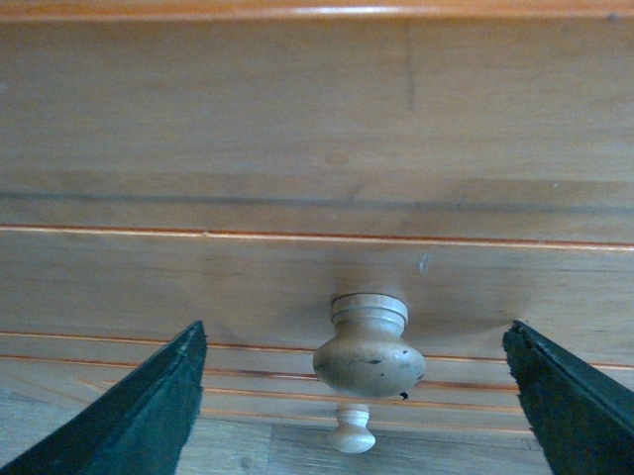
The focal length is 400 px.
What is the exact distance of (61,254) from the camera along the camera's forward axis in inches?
3.21

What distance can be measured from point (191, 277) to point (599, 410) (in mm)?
83

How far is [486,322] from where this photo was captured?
99mm

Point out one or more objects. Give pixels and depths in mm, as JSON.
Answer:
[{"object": "pale knob", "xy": [369, 350], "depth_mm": 80}]

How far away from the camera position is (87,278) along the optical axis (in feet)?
0.29

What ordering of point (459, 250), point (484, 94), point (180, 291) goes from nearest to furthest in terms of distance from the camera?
point (484, 94)
point (459, 250)
point (180, 291)

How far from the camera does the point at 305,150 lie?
0.05 m

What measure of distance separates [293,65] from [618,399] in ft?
0.26

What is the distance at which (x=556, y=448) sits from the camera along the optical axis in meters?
0.08

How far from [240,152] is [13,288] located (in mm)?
81

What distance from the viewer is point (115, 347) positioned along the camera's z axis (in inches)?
5.45

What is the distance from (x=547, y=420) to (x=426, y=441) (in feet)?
1.07

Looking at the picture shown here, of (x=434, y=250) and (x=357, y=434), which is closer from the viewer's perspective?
(x=434, y=250)

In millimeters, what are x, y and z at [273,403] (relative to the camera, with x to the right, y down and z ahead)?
(-24, 88, 213)

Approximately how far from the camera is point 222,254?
77 mm

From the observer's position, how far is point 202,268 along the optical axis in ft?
0.27

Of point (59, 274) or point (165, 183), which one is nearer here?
point (165, 183)

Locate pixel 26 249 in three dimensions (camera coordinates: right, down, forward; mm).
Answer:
(-60, 2, 80)
